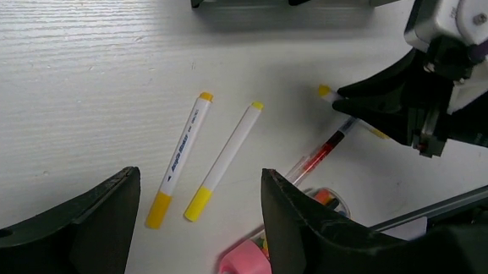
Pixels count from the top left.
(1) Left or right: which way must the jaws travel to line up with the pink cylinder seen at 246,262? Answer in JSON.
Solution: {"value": "right"}
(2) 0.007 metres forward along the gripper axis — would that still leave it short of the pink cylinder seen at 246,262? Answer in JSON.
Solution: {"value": true}
